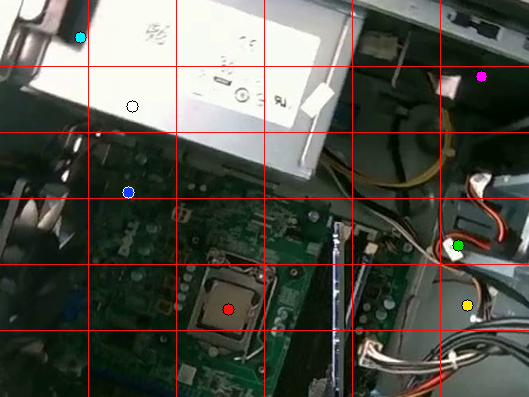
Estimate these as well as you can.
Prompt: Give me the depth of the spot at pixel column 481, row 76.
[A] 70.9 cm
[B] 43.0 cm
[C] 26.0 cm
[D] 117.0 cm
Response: [C]

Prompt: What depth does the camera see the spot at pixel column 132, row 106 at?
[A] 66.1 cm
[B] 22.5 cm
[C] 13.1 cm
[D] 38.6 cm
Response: [B]

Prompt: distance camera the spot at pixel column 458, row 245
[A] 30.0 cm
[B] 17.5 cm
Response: [A]

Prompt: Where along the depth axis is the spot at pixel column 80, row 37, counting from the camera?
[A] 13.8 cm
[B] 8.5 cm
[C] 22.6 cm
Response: [C]

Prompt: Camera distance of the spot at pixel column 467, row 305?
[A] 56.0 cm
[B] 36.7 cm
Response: [B]

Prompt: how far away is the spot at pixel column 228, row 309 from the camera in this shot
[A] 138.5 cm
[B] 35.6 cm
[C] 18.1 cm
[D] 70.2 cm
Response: [B]

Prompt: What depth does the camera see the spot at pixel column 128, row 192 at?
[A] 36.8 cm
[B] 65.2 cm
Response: [A]

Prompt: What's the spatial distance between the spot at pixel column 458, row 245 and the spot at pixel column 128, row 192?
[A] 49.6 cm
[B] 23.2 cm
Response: [B]

